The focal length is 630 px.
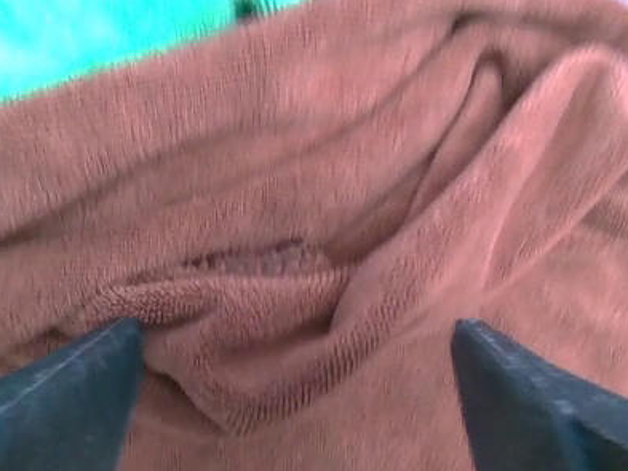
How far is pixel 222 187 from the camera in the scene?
0.151m

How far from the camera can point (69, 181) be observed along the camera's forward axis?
132 mm

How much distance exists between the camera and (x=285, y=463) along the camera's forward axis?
0.196 meters

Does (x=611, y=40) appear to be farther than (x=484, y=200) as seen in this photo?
Yes

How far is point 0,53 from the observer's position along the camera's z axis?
13.7 centimetres

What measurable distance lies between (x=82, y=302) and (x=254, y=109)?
0.197 ft

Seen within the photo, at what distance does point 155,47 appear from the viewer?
14.5 centimetres

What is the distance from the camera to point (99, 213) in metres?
0.142

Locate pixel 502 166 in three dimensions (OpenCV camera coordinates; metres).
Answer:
(0.049, -0.018, 0.162)

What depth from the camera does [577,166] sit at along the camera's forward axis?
0.578 ft

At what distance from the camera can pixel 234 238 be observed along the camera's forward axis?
153 millimetres

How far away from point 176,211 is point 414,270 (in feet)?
0.191

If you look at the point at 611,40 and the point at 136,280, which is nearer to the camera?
the point at 136,280

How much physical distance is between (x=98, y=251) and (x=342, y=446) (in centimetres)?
10.3

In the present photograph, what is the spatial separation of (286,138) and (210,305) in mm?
45

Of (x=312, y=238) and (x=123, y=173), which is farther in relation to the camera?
(x=312, y=238)

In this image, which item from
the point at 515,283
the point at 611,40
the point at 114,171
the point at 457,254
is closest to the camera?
the point at 114,171

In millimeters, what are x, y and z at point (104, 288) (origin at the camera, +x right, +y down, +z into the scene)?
(-49, 12, 145)

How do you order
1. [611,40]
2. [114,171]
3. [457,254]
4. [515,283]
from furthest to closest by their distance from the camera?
1. [515,283]
2. [611,40]
3. [457,254]
4. [114,171]

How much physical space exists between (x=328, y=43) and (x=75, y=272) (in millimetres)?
79

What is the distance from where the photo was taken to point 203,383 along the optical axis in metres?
0.141

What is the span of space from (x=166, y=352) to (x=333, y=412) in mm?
77

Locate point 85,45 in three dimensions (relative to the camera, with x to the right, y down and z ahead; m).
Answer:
(-0.051, -0.042, 0.140)
